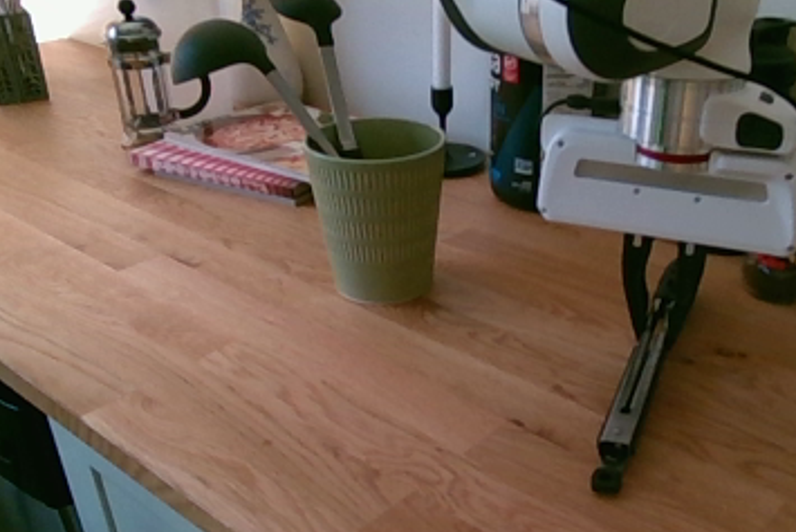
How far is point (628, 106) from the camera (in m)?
0.609
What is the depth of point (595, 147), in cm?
64.5
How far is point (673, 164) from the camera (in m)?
0.617
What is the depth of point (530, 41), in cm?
54.2
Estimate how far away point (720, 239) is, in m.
0.643
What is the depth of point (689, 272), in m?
0.671
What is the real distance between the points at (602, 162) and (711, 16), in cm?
14.4
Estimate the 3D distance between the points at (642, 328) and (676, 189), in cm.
12.5
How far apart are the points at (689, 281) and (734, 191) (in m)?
0.080
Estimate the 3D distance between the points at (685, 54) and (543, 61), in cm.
8.7
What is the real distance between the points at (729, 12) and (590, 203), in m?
0.168
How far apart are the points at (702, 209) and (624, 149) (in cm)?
7.2
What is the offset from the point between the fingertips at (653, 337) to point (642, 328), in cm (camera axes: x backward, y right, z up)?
0.6, -1.0, 0.7
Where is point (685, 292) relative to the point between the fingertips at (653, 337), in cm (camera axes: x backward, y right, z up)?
4.0, 1.7, 3.4
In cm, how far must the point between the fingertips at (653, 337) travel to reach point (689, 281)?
6.5
